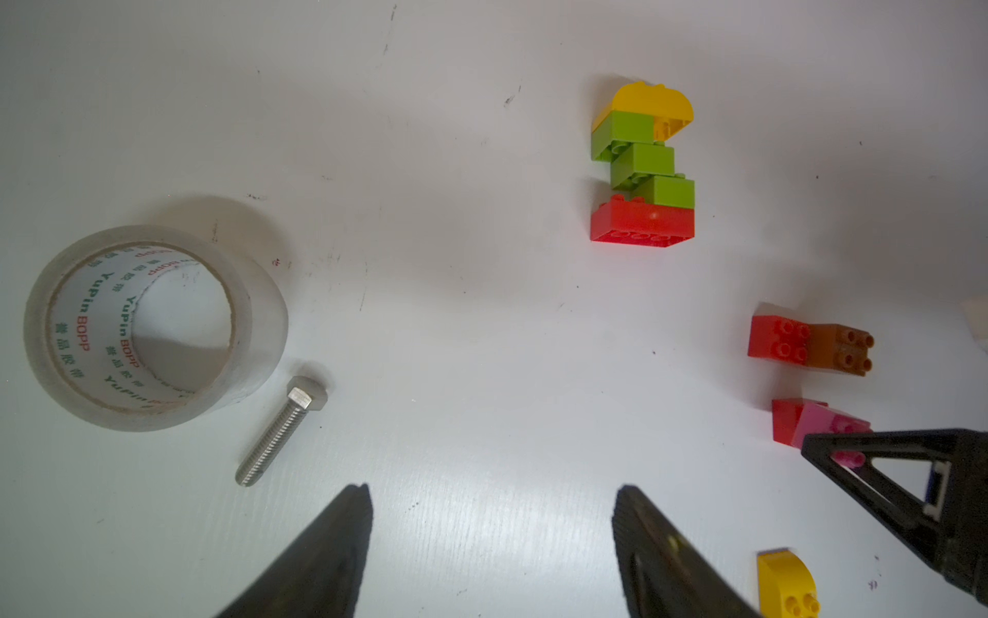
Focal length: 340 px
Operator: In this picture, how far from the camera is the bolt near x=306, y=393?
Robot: 20.2 centimeters.
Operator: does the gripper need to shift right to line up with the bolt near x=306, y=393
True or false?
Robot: False.
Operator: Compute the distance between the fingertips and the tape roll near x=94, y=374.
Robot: 21.8 centimeters.
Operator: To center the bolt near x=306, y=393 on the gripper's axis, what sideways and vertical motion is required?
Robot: 10.9 centimeters to the left, 4.5 centimeters down.
